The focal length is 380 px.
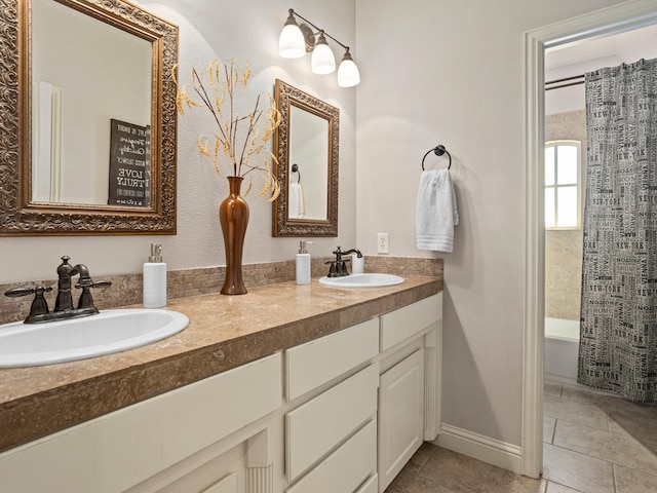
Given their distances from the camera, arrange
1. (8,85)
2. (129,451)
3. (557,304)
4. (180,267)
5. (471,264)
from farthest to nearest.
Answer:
(557,304), (471,264), (180,267), (8,85), (129,451)

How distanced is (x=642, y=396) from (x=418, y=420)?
1659mm

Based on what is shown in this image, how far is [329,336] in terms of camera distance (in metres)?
1.13

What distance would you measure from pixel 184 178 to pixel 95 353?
0.82m

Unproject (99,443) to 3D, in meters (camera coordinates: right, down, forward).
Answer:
(-0.36, 0.31, 0.60)

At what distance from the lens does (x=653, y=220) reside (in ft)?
7.90

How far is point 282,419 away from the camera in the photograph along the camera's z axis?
99 cm

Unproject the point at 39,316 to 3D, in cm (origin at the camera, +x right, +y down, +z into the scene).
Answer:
(-70, 17, 93)

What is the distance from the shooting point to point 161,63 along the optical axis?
1.29m

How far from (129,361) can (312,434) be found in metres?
0.60

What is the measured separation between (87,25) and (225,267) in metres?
0.88

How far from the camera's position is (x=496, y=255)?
1.86 metres

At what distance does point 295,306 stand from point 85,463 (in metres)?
0.69

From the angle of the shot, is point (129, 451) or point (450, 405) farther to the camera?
point (450, 405)

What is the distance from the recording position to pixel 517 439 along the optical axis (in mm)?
1807

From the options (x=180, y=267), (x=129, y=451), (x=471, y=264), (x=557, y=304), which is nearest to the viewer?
(x=129, y=451)

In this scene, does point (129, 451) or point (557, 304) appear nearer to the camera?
point (129, 451)

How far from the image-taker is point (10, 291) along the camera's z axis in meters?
0.89

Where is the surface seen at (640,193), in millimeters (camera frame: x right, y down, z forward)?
(1961, -333, 2414)

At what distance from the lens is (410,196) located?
211 cm

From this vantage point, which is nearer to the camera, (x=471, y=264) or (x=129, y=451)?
(x=129, y=451)

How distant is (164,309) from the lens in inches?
45.1

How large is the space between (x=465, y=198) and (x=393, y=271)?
1.79ft
